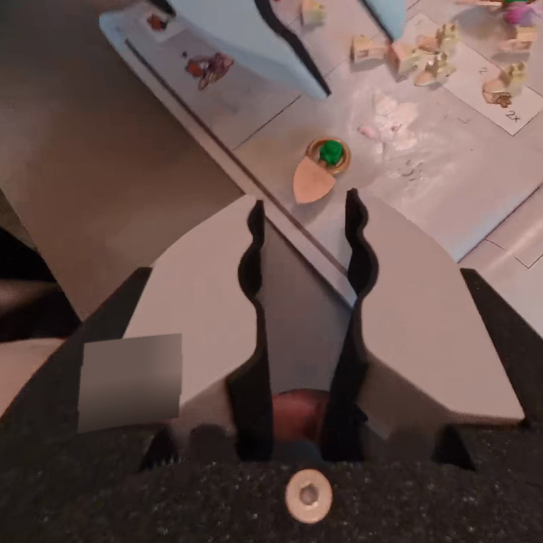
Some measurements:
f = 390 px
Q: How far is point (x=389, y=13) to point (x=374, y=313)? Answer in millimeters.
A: About 95 millimeters.
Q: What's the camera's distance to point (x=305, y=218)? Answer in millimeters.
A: I'd say 157 millimeters.
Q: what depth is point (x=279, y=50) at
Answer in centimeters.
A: The depth is 11.9 centimeters.
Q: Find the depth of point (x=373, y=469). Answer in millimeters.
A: Estimated at 54 millimeters.
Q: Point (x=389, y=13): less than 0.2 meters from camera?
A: yes
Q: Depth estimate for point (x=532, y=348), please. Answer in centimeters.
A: Roughly 7.0 centimeters from the viewpoint.
